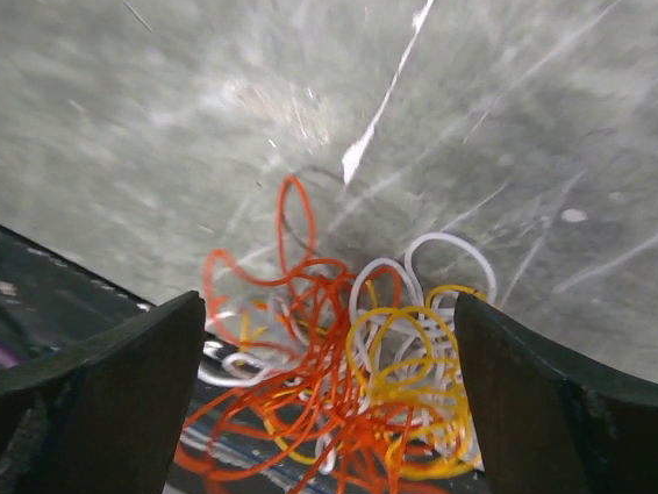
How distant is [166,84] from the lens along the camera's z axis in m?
0.190

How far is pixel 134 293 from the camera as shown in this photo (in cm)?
23.8

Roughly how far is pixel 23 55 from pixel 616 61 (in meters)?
0.236

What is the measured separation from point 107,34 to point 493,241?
7.03 inches

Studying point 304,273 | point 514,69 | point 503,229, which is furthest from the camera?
point 304,273

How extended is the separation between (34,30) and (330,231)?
0.152 m

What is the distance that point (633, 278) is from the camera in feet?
0.569

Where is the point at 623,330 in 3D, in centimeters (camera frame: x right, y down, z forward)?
(12.1, 3.4, 18.2)

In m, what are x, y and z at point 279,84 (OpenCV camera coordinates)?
(-0.019, -0.064, 0.179)

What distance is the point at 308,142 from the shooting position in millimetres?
185

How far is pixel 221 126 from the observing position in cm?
19.2

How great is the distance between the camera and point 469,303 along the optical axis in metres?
0.132

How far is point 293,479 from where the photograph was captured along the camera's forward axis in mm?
258

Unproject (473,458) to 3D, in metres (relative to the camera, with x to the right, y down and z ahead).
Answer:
(0.072, 0.105, 0.224)

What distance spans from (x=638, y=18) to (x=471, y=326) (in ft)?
0.374

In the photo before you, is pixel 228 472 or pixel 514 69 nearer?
pixel 514 69

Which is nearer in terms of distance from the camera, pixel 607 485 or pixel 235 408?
pixel 607 485

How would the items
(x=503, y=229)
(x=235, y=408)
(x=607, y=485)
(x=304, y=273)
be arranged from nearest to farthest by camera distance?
(x=607, y=485), (x=503, y=229), (x=304, y=273), (x=235, y=408)

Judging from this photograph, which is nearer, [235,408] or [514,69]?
[514,69]

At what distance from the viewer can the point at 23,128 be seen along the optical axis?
0.216 m

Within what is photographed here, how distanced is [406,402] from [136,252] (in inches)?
5.77

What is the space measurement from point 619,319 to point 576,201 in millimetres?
55

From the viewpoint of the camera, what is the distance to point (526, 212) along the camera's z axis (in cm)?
17.4
